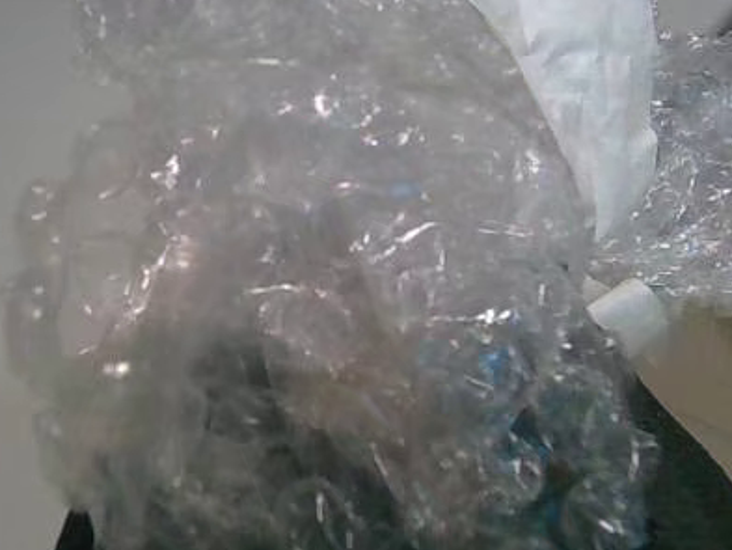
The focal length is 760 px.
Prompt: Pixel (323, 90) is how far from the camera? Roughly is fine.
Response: about 3 in

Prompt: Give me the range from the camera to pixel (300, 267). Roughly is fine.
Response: about 3 in

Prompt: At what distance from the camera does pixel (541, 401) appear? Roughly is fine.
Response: about 3 in

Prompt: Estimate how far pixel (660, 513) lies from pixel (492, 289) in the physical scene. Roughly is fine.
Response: about 1 in

